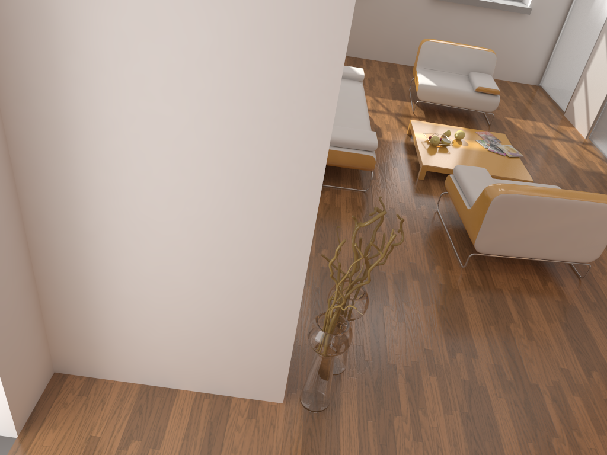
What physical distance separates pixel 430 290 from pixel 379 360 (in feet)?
2.50

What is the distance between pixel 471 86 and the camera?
5.94 meters

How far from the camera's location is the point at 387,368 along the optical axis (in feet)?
9.36

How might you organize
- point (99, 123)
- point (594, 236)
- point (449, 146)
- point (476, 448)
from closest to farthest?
point (99, 123) → point (476, 448) → point (594, 236) → point (449, 146)

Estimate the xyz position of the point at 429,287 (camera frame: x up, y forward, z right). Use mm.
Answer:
(-394, 3478, 833)

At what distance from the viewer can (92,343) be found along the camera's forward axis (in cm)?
242

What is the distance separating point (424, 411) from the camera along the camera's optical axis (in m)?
2.66

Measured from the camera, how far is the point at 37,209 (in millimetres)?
2005

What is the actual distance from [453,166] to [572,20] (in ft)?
12.3

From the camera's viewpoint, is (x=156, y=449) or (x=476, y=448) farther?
(x=476, y=448)

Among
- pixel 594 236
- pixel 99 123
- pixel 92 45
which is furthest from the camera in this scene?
pixel 594 236

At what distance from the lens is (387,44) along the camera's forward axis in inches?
290

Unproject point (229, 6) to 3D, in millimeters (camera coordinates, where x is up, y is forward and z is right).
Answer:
(651, 1549, -217)

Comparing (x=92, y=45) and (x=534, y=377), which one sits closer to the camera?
(x=92, y=45)

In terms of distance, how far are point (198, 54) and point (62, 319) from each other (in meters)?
1.39

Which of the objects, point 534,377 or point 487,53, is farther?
point 487,53

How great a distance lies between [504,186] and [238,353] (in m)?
2.03

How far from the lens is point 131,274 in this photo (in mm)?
2166

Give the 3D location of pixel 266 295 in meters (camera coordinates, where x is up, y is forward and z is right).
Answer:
(-0.28, 2.19, -0.15)

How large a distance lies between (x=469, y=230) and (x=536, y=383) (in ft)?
3.63

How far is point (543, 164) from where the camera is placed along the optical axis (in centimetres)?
534

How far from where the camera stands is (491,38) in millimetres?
7237

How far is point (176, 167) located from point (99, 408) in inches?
50.5
